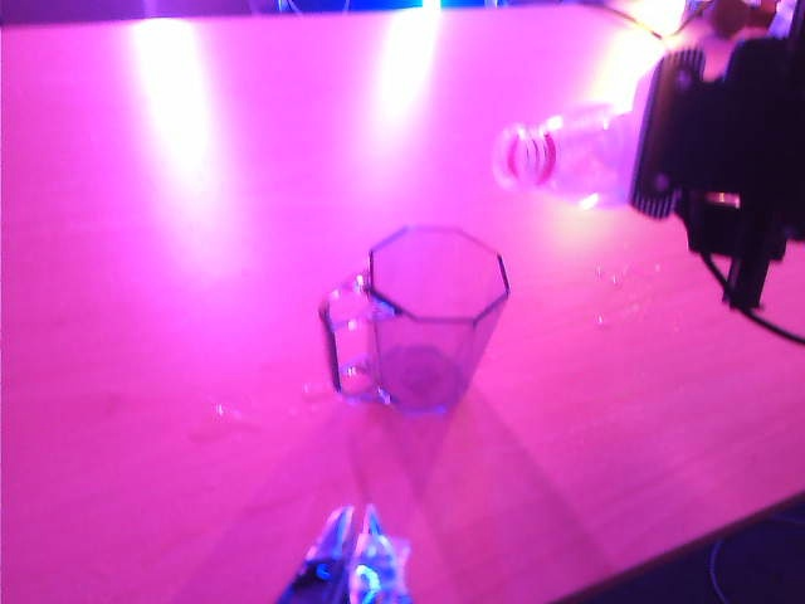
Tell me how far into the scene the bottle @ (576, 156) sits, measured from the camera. That's 30.2cm.
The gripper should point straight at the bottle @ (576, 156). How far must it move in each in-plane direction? You'd go 9.3cm to the right and 0.1cm up.
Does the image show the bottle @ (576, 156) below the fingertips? No.
